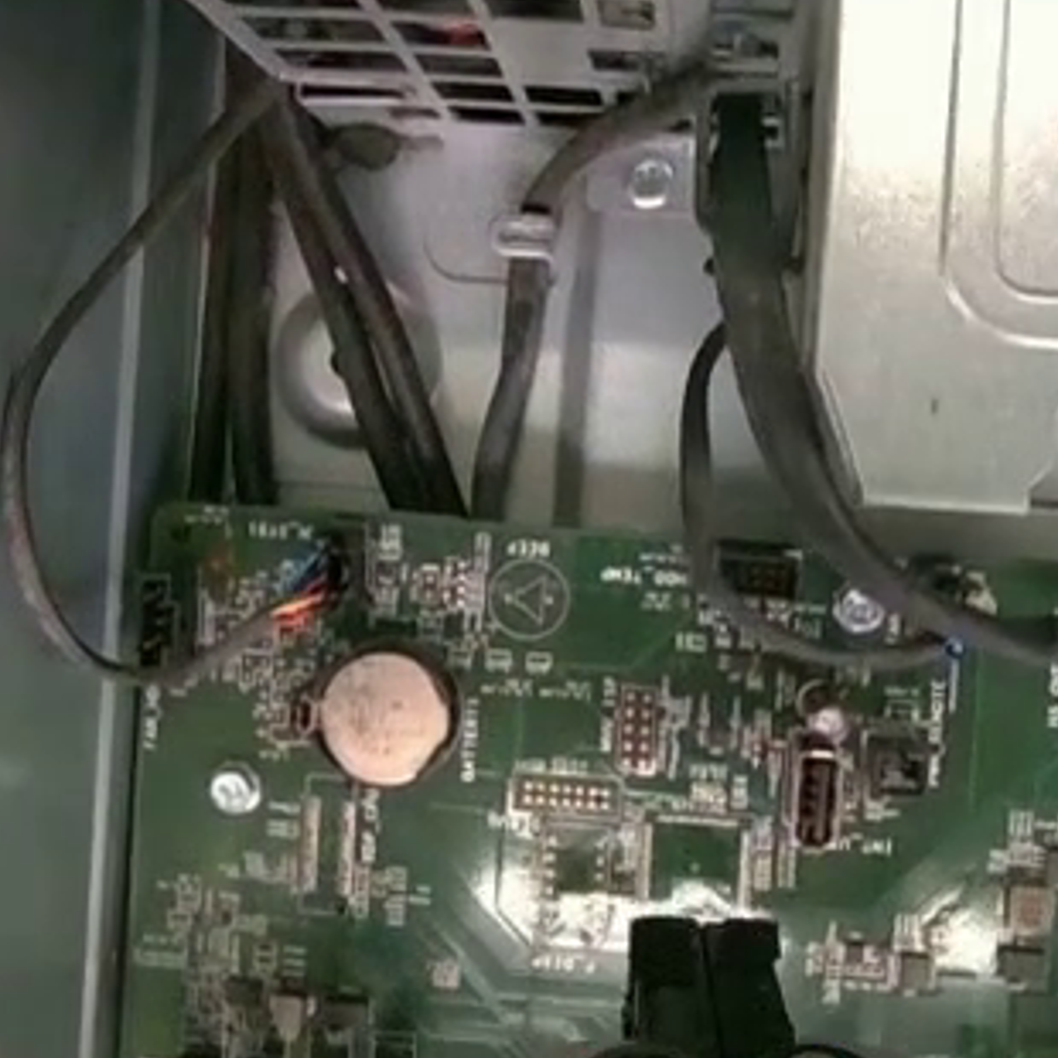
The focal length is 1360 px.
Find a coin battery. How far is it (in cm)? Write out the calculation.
Location: (383, 715)
Edge pixels: (335, 664), (434, 763)
Span in pixels = √((434 - 335)² + (763 - 664)²) = 140 px
Actual span ≈ 2.1 cm
Depth = focal length × actual span / span in pixels = 1360 × 2.1 / 140 = 20.4 cm
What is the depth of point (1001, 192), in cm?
12.5
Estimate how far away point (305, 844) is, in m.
0.211
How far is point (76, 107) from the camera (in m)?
0.182
